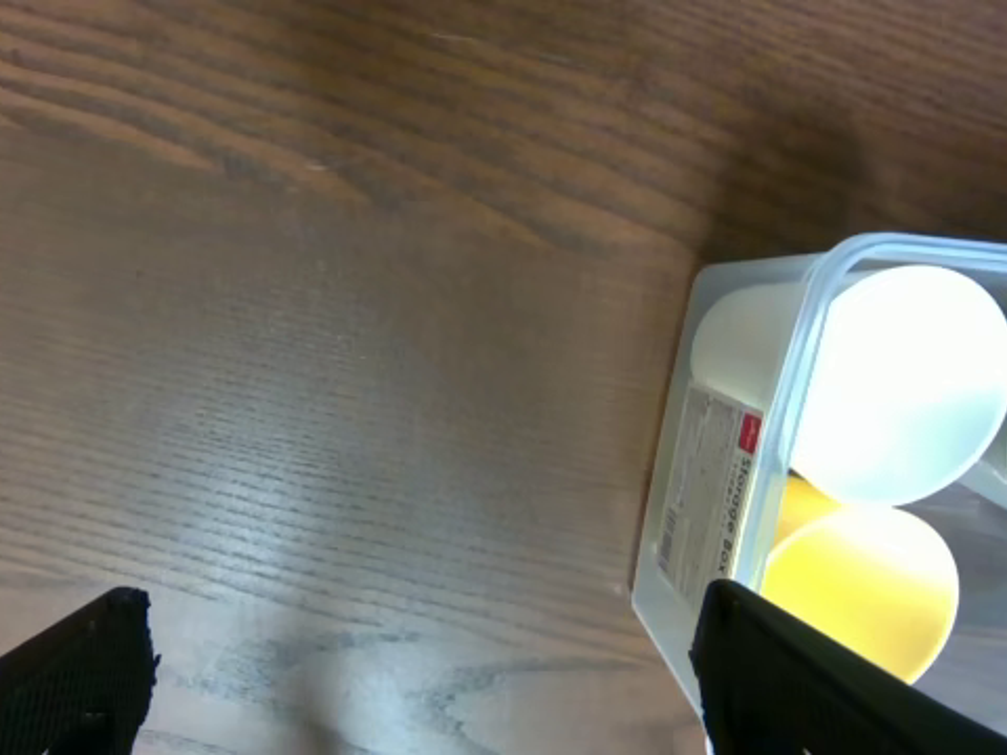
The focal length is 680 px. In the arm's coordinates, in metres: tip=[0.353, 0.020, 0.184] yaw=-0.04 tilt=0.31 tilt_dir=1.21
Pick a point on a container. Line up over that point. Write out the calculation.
Container: at (710, 546)
Where the gripper would land: (360, 384)
Gap right in the picture ≈ 0.119 m
Gap up in the picture ≈ -0.045 m
Picture right, in the arm's axes = (cos(yaw), sin(yaw)) = (cos(-0.04), sin(-0.04)) = (0.999, -0.040)
Picture up, in the arm's axes = (-sin(yaw), cos(yaw)) = (0.040, 0.999)
Move = gap right × picture right + gap up × picture up = 0.119 × (0.999, -0.040) + (-0.045) × (0.040, 0.999) = (0.117, -0.050) m
New position = tip + move = (0.353, 0.020) + (0.117, -0.050) = (0.470, -0.030) m
Length of the move = √(0.117² + (-0.050)²) = 0.127 m
Lined up before the move (within 0.02 m)? 0.127 ≥ 0.02, so no
